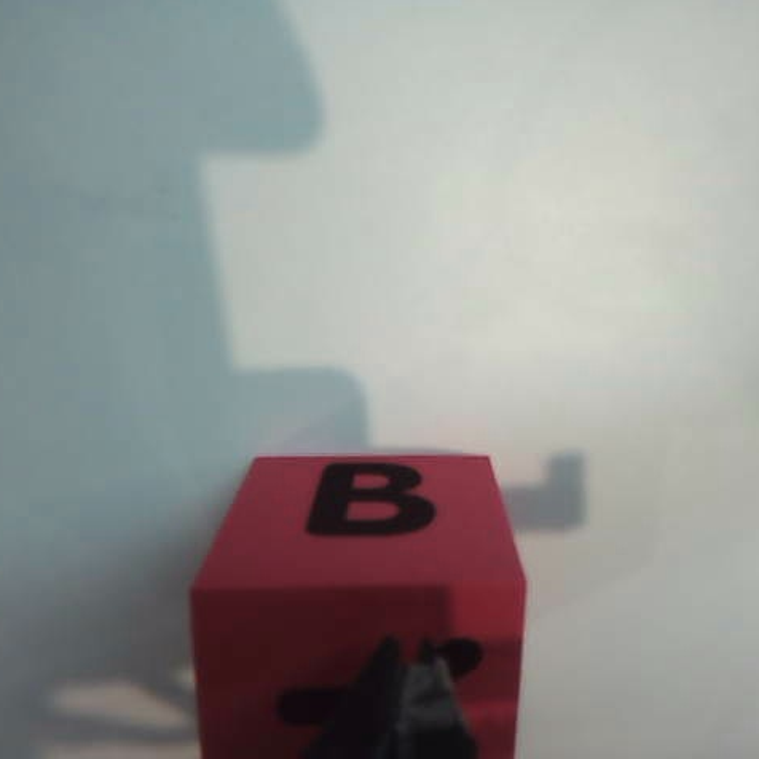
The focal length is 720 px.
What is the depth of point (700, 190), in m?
0.148
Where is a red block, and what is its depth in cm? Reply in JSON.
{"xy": [340, 552], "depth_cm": 11.6}
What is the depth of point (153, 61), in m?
0.133
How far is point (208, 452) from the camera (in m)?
0.154
